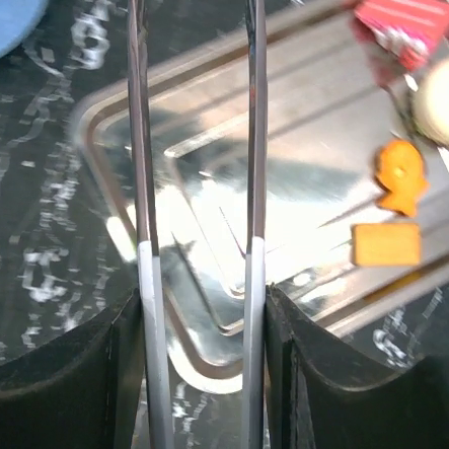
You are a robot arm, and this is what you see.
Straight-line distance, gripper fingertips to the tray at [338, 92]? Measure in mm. 282 mm
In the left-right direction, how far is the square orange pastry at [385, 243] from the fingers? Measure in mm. Right by 141 mm
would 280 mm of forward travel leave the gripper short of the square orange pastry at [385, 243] No
